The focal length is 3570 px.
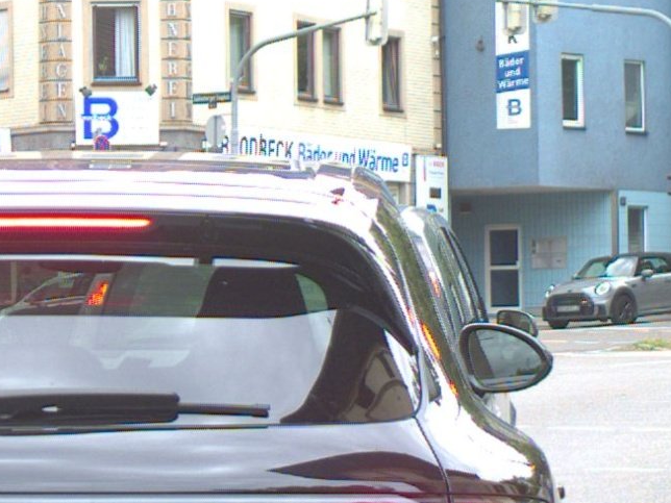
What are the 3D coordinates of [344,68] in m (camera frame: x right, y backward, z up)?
(0.18, -73.98, 3.75)

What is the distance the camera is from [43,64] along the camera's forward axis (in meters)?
69.7

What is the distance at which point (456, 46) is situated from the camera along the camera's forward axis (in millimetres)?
78470

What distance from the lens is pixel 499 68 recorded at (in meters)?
79.0

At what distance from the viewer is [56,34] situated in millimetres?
69543

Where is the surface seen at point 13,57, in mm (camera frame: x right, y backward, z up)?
(-6384, -70615, 3822)

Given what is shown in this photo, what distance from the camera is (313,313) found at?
5.56 metres

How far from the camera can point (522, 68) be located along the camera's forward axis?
7878 cm

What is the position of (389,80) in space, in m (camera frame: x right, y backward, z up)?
(1.12, -75.61, 3.59)

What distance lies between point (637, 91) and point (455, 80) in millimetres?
4441

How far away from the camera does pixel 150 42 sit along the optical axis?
69330mm

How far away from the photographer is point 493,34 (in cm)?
7911

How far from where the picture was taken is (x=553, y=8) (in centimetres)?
6388
